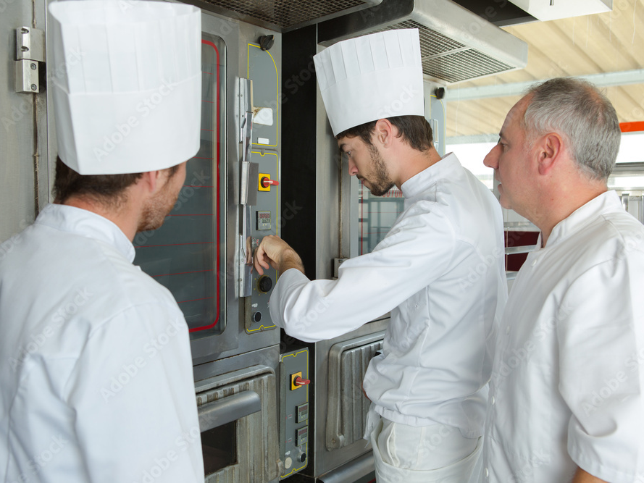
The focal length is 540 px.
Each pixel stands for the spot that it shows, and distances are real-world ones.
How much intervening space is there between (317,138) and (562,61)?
3903 mm

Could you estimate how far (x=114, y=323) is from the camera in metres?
0.77

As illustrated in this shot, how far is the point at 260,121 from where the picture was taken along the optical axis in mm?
1939

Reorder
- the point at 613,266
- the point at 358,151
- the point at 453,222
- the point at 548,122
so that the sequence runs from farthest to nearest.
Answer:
the point at 358,151 > the point at 453,222 > the point at 548,122 > the point at 613,266

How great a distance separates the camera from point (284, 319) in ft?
4.95

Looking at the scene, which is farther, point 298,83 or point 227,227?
point 298,83

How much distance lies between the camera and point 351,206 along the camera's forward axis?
96.9 inches

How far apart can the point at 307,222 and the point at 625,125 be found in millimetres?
2384

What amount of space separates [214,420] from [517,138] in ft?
3.94

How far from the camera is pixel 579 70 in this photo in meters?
5.23

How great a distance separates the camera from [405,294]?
1.44 meters

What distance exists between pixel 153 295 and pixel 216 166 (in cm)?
104

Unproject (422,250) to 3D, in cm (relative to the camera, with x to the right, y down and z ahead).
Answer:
(26, 2, 141)

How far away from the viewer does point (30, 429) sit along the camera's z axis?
30.8 inches

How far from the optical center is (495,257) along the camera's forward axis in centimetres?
155

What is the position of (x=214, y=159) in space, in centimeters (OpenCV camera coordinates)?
(-36, -27, 181)

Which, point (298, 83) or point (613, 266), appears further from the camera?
point (298, 83)

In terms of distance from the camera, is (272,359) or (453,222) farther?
(272,359)

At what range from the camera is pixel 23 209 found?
132 centimetres

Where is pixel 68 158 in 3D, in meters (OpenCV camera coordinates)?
(-0.43, -0.14, 0.92)

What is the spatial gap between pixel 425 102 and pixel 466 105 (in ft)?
11.2

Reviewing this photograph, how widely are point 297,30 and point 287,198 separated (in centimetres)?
73

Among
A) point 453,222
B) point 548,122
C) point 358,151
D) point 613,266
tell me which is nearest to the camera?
point 613,266
